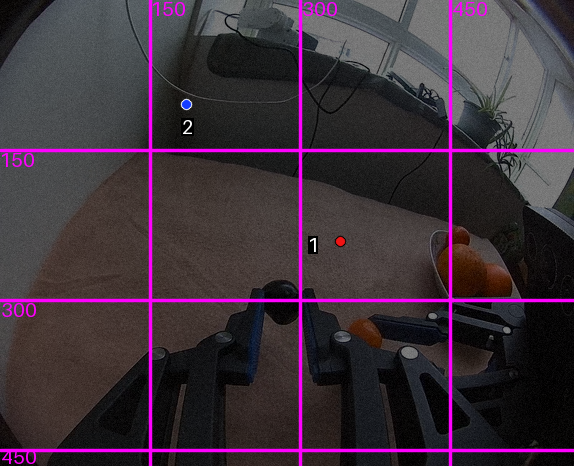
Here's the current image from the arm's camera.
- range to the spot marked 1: 0.23m
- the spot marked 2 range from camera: 0.34m
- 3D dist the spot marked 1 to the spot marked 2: 0.37m
